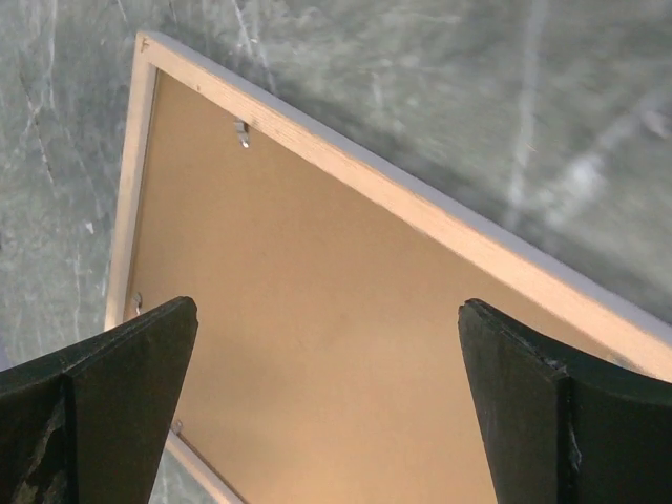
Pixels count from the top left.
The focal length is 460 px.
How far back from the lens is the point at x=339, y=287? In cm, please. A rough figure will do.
29 cm
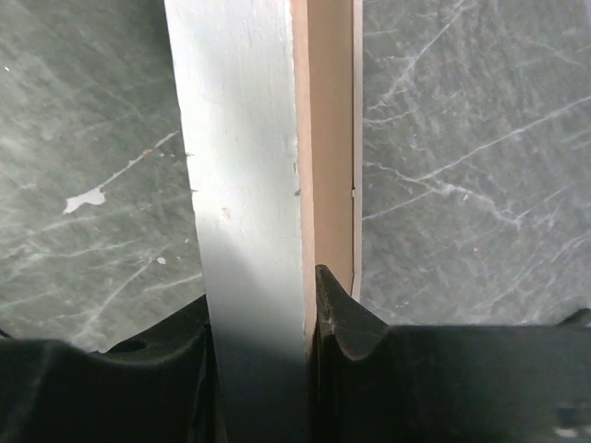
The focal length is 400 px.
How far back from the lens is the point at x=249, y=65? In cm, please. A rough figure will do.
6 cm
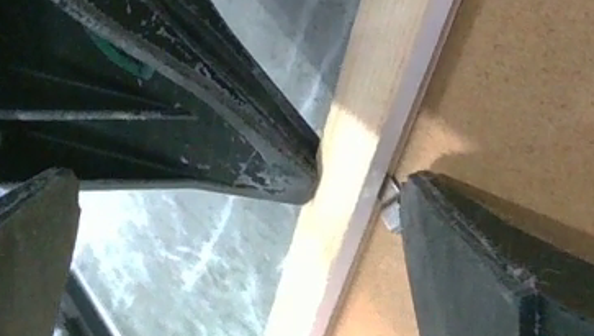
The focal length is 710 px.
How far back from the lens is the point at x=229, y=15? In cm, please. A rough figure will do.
21 cm
